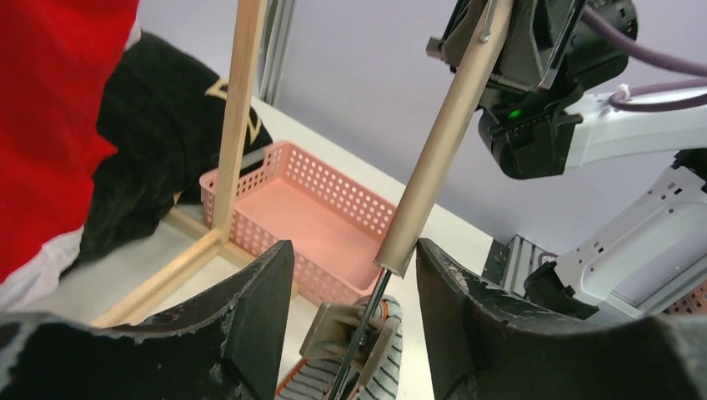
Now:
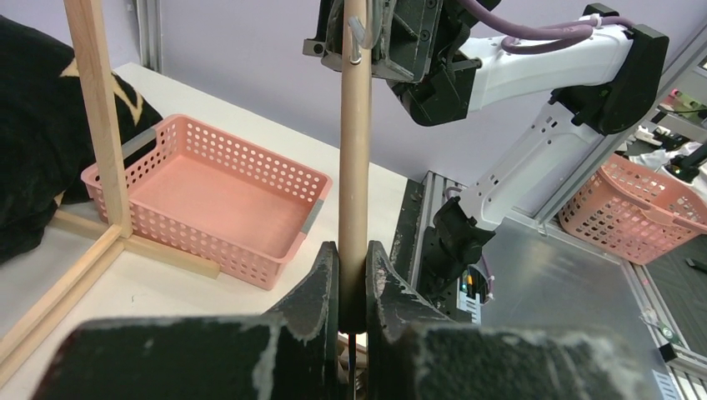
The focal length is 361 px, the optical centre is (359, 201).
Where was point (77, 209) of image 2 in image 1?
[188, 210]
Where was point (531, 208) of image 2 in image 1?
[634, 296]
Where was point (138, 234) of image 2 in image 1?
[233, 242]
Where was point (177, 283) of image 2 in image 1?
hidden
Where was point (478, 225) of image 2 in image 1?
[576, 296]
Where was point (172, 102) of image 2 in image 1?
[280, 131]
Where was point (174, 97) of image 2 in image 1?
[283, 127]
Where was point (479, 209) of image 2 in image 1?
[579, 279]
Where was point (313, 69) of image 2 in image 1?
[411, 116]
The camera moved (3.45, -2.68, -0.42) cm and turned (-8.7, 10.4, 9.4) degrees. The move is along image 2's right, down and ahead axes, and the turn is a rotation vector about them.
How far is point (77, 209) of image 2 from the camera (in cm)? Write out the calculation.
Match in image 1: (188, 210)
Lens distortion: small
With the camera's turn undone = (188, 210) rotated by (8.7, -10.4, -9.4) degrees = (99, 190)
Shift in x = 99 - 77 = 22 px
Pixels from centre = 99 - 359 = -260 px
Depth = (focal length * move right - pixels from centre * move ahead) / shift = (361 * 3.45 - (-260) * (-0.42)) / 22 = (1245.45 - 109.2) / 22 = 1136.25 / 22 = 51.6 cm
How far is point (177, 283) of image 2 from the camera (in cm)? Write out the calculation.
Match in image 1: hidden, so can't triangulate
Depth ~ 48.2 cm
